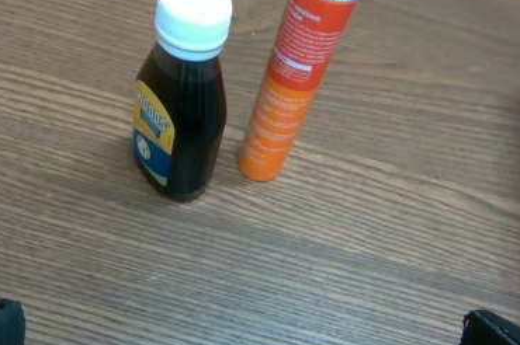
Give the distance from the end effector fingertips to the dark bottle. Round it.
Answer: 12 centimeters
